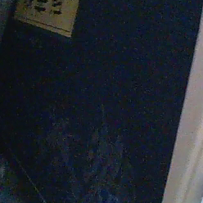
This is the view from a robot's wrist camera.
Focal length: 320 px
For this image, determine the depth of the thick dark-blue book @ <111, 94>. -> Estimated at 11.2 cm.
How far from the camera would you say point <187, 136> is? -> It's 8.8 cm away.
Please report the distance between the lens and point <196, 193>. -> I'd say 9.7 cm.
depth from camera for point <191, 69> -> Somewhere near 8.7 cm.
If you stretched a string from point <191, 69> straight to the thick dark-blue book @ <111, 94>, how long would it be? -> About 3.3 cm.
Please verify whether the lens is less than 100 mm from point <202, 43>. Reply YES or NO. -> YES
